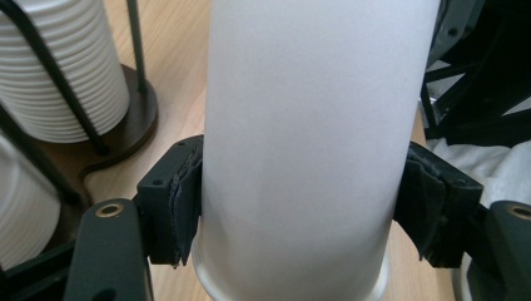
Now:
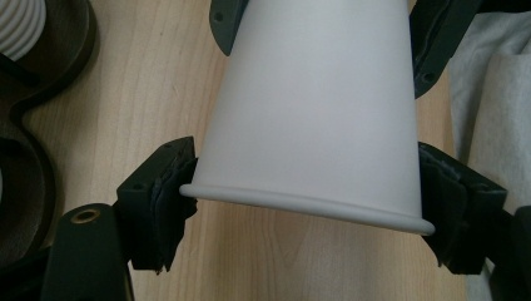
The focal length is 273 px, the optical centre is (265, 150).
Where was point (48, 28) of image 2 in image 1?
[125, 118]
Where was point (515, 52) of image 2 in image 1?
[486, 175]
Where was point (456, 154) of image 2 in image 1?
hidden
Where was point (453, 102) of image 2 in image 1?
hidden
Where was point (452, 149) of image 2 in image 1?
hidden
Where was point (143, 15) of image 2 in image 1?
[192, 117]
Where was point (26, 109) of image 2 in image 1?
[90, 172]
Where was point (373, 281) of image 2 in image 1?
out of view
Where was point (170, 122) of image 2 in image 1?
hidden
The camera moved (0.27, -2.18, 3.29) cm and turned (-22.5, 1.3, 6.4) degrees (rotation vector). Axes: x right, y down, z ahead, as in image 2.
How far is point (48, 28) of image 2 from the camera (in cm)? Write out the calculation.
In image 1: (125, 118)
Lens distortion: small
Without the rotation = (125, 118) rotated by (22.5, -1.3, -6.4) degrees = (89, 16)
Parallax in x = 89 - 48 = 41 px
Pixels from centre = 89 - 265 = -176 px
Depth = (focal length · move right - pixels from centre · move ahead) / parallax = (273 · 0.27 - (-176) · 3.29) / 41 = (73.71 - (-579.04)) / 41 = 652.75 / 41 = 15.9 cm
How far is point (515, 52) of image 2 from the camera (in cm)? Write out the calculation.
In image 1: (486, 175)
Lens distortion: small
Without the rotation = (486, 175) rotated by (22.5, -1.3, -6.4) degrees = (484, 40)
Parallax in x = 484 - 515 = -31 px
Pixels from centre = 484 - 265 = 219 px
Depth = (focal length · move right - pixels from centre · move ahead) / parallax = (273 · 0.27 - 219 · 3.29) / (-31) = (73.71 - 720.51) / (-31) = -646.8 / (-31) = 20.9 cm
